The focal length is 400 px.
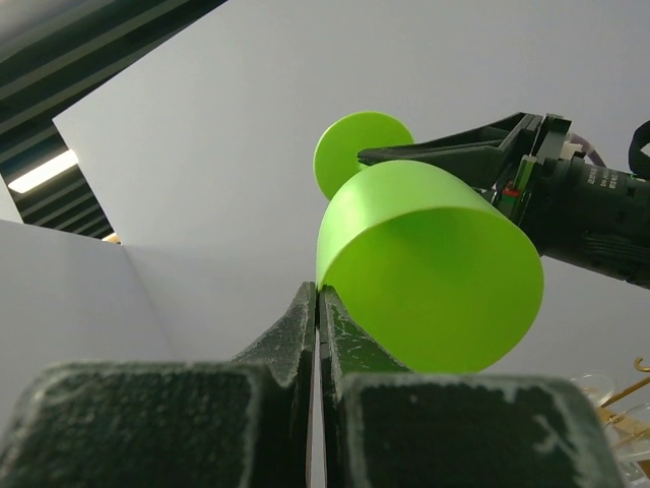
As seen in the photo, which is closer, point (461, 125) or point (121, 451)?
point (121, 451)

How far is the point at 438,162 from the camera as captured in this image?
0.209m

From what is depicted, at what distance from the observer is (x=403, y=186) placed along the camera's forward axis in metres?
0.146

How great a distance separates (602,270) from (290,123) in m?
0.642

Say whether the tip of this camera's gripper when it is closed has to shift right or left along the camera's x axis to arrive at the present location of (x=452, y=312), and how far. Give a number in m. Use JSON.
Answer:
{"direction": "right", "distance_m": 0.051}

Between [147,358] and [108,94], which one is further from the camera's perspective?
[108,94]

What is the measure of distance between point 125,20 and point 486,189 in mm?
1604

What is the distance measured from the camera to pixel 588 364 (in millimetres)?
672

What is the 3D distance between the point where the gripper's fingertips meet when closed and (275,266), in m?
0.604

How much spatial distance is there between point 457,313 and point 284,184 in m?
0.626

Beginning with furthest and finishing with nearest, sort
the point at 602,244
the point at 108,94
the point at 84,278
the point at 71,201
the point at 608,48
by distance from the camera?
1. the point at 71,201
2. the point at 108,94
3. the point at 608,48
4. the point at 84,278
5. the point at 602,244

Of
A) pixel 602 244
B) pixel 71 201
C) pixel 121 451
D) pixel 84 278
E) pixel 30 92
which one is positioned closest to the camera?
pixel 121 451

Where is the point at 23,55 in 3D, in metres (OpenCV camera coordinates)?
(-0.975, -0.621, 1.280)

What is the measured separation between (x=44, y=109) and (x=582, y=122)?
168.9cm

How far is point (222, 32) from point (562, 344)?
87.0 cm

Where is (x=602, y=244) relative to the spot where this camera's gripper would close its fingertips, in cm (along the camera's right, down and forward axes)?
(14.3, -2.0, 5.5)

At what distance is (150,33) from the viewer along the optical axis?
4.927 feet

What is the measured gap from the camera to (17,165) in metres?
1.550

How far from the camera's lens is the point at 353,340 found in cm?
10.1

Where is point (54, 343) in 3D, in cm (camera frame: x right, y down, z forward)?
(-34.6, 12.3, 50.4)

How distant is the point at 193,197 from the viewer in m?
0.773

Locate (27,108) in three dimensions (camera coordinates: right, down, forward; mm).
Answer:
(-1064, -497, 1413)

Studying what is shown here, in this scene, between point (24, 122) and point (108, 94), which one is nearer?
point (108, 94)

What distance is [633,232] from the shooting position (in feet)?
0.646

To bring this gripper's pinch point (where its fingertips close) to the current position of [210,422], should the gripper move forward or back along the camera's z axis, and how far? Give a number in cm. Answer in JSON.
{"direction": "back", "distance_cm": 11.5}

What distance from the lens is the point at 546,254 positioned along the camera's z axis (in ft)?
0.741

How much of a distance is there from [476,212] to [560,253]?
11.5 cm
